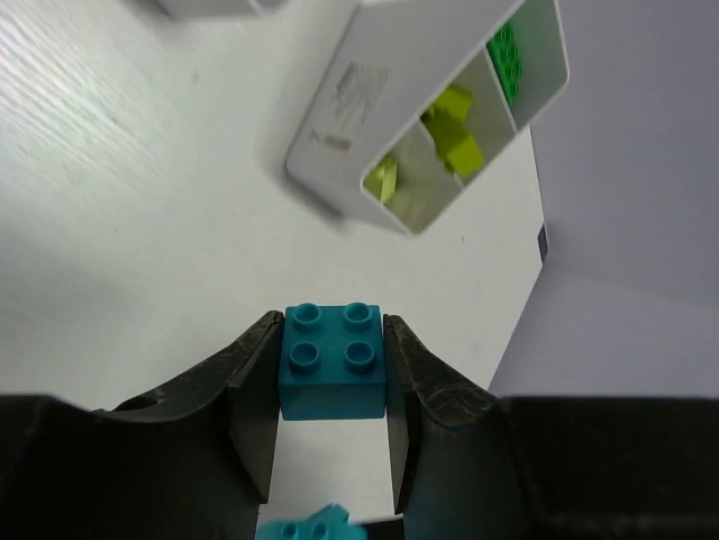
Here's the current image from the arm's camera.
### Give me the range from the camera to the spot at (692, 252).
70.7cm

### the spot at (492, 32) further than 40cm from cam
(yes/no)
no

### Estimate depth: the spot at (242, 248).
30.2cm

### Distance of the spot at (686, 127) from the lens?
52.3cm

### How far does the spot at (681, 168) lie from the point of view of this shot?
57.8cm

